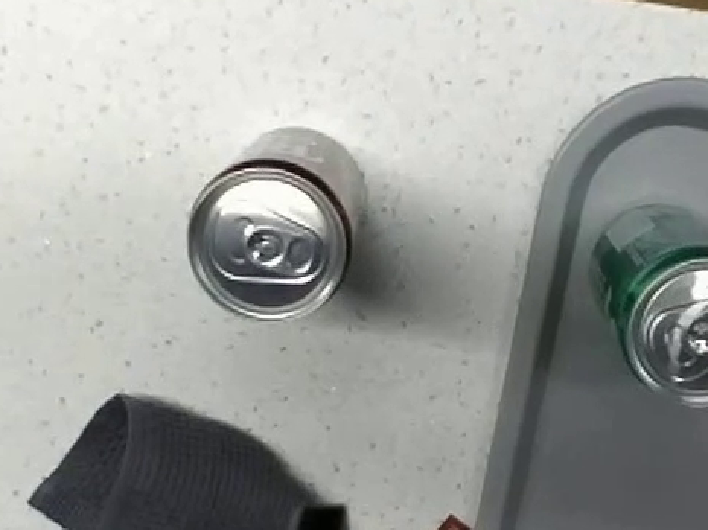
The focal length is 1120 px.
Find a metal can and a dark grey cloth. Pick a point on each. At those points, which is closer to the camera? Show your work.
Metal can: pixel (277, 212), depth: about 37.4 cm
Dark grey cloth: pixel (175, 497), depth: about 49.4 cm
Compare the depths: 37.4 < 49.4
Closer to the camera: metal can
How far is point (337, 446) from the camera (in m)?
0.515
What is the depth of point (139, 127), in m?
0.462
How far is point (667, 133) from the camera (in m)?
0.460
